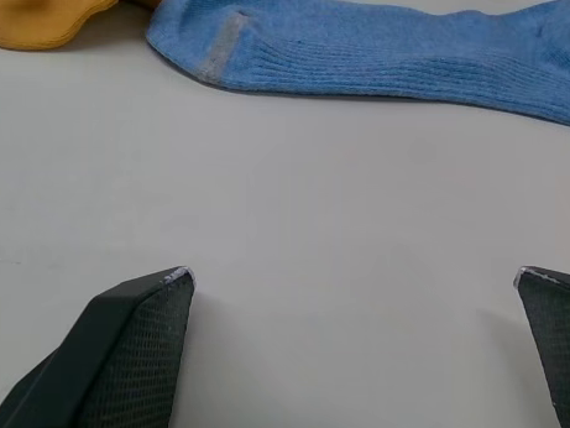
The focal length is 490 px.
Say the depth of the spot at pixel [135, 241]. Use inches. Roughly is fine. Tell me briefly.
The depth of the spot at pixel [135, 241] is 5 inches.
Say the depth of the spot at pixel [417, 64]. Use inches. Roughly is fine. Tell me briefly.
From the viewpoint of this photo, the spot at pixel [417, 64] is 8 inches away.
Along the viewing direction, how far away is the spot at pixel [549, 370] (inches)? Roughly is fine. Tell me briefly.
In camera coordinates, the spot at pixel [549, 370] has a depth of 4 inches.
